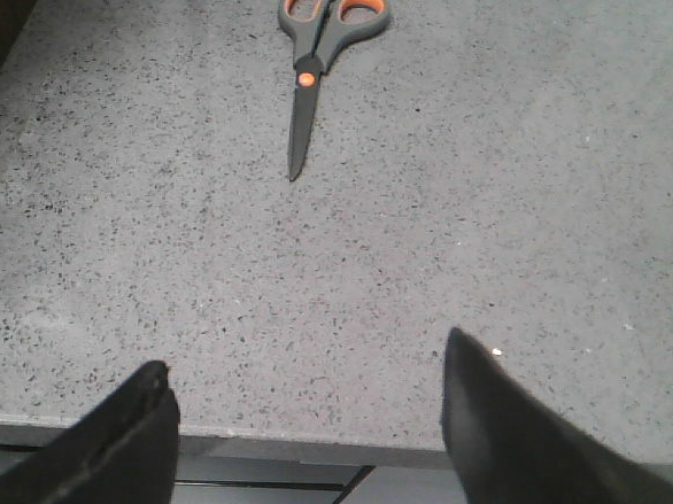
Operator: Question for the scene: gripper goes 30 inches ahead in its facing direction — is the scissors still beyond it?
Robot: No
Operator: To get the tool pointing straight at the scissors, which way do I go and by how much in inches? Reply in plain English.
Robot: Roughly 0.3 inches right and 2.7 inches up.
